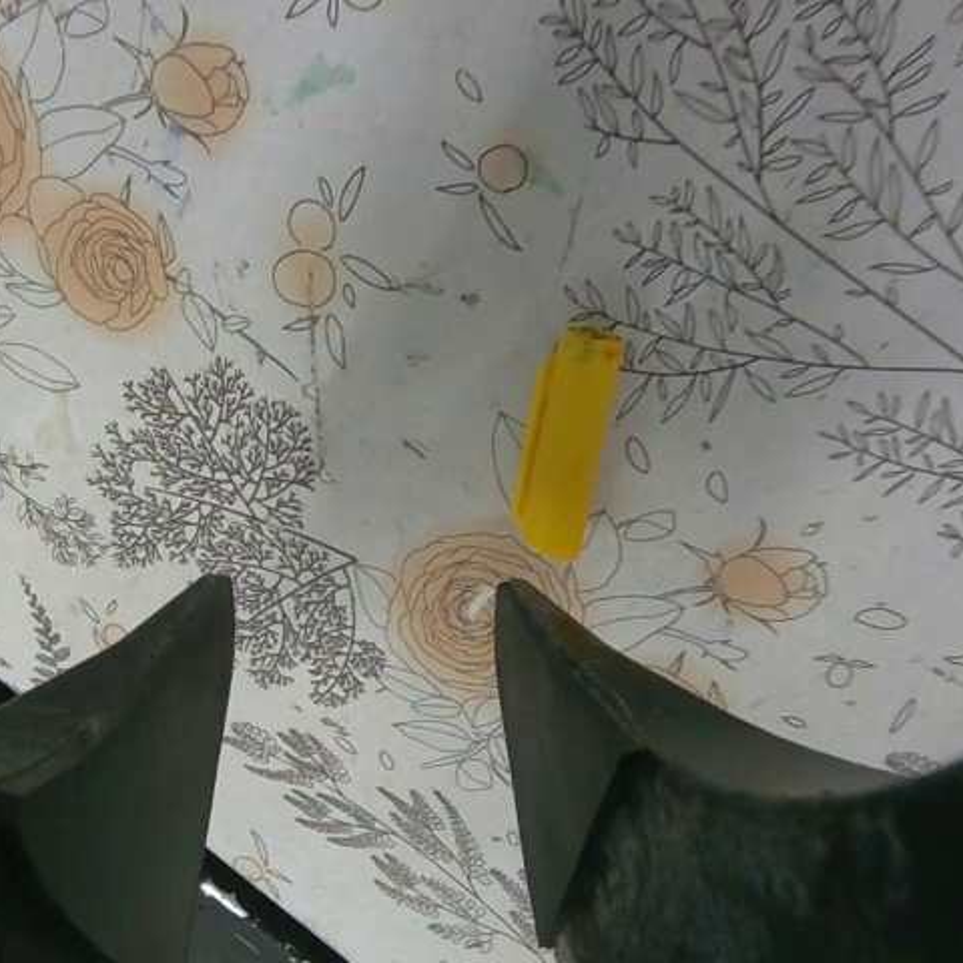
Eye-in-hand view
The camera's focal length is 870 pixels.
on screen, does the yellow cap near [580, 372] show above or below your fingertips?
above

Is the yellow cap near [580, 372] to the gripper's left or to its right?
right

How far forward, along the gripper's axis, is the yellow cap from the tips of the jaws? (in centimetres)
3.3

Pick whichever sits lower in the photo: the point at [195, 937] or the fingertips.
the point at [195, 937]

